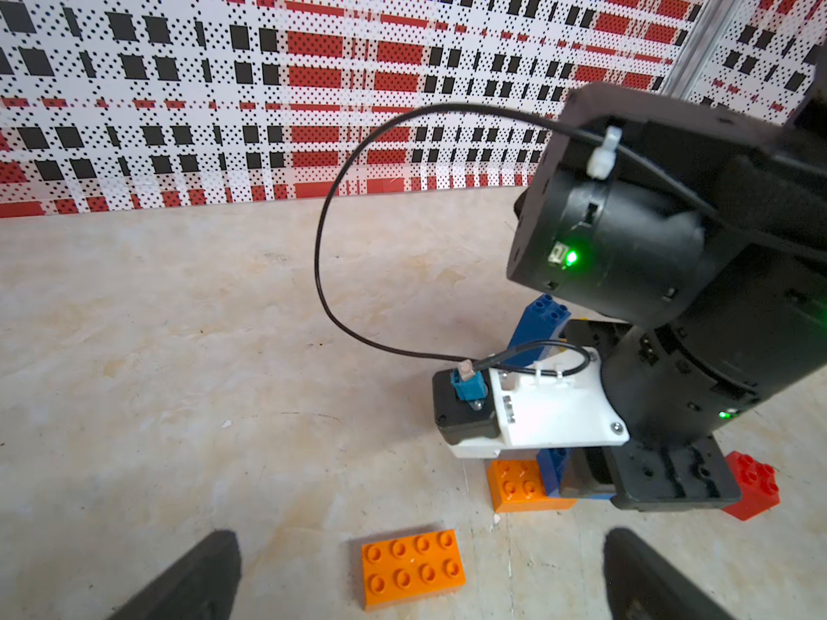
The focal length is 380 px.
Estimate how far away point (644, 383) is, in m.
0.178
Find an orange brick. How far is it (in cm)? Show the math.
Location: (413, 569)
Endpoints: (363, 578), (460, 558)
Size in pixels = sqrt((460 - 363)**2 + (578 - 558)**2) = 99 px
Physical size ~ 6.3 cm
Depth = focal length * physical size / size in pixels = 380 * 6.3 / 99 = 24.2 cm
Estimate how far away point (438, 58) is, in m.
0.537
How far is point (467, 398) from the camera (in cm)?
19.1
